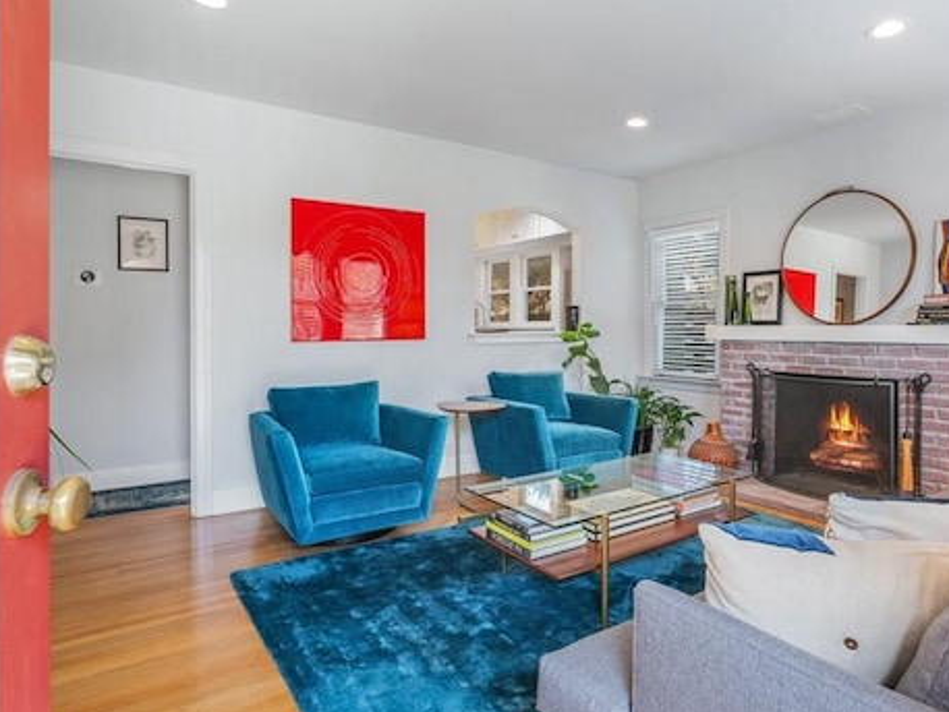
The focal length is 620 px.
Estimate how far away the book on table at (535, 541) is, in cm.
236.7
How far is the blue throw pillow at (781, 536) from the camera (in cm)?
114.2
